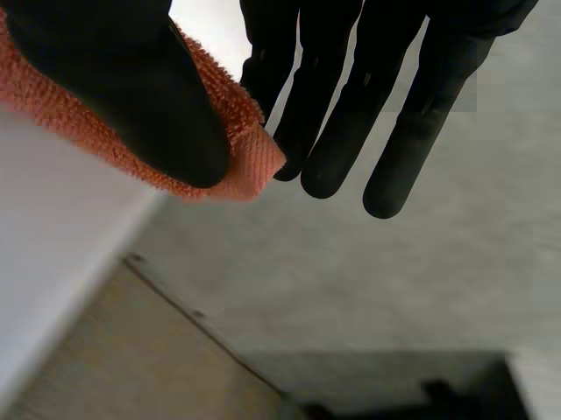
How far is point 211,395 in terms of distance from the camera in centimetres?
105.6

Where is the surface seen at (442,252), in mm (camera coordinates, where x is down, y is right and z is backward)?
(102, 369, -772)

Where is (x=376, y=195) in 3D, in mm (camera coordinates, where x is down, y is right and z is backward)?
(-4, 35, -121)

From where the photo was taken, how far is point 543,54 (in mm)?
521

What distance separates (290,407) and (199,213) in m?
0.961

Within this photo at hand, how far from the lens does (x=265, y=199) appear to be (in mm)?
772

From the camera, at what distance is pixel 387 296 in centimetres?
88.4

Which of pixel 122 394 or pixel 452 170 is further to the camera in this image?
pixel 122 394

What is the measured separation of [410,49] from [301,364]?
0.990m

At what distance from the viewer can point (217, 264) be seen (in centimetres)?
92.8

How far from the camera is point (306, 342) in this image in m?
1.068

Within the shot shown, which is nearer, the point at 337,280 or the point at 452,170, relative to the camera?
the point at 452,170

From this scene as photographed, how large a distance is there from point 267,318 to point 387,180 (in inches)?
38.23

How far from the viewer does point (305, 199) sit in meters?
0.752

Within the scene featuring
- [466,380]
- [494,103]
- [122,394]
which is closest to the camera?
[494,103]

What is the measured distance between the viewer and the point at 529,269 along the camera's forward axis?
757 mm

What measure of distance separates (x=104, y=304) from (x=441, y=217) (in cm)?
80.1

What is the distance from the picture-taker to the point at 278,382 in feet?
4.110

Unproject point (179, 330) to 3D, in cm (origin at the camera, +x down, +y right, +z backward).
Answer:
(36.0, -28.7, -100.4)

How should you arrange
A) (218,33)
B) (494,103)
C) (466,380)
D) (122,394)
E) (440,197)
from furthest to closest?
(466,380), (122,394), (440,197), (494,103), (218,33)

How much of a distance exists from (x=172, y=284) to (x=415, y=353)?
740 mm

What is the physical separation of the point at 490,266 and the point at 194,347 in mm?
831

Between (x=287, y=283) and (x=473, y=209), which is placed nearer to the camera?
(x=473, y=209)
